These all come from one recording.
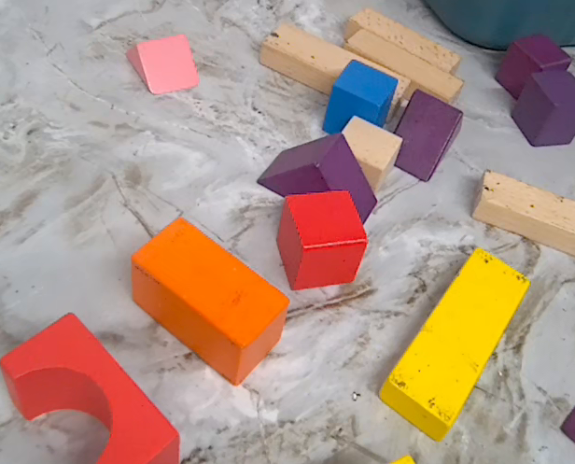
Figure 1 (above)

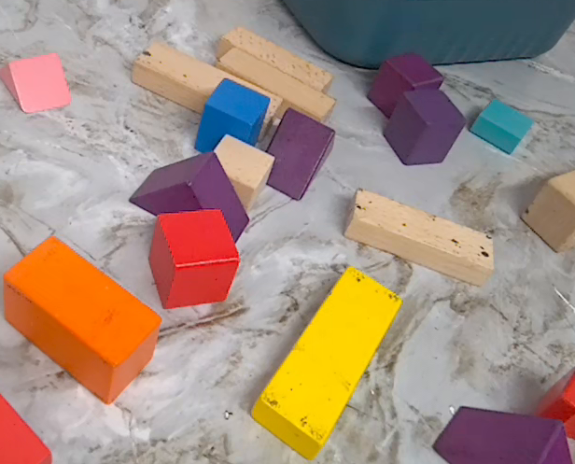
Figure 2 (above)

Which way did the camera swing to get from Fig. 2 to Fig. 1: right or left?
Left
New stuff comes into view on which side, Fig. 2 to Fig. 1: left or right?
Left
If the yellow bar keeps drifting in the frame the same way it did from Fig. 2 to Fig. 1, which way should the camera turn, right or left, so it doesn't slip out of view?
Right
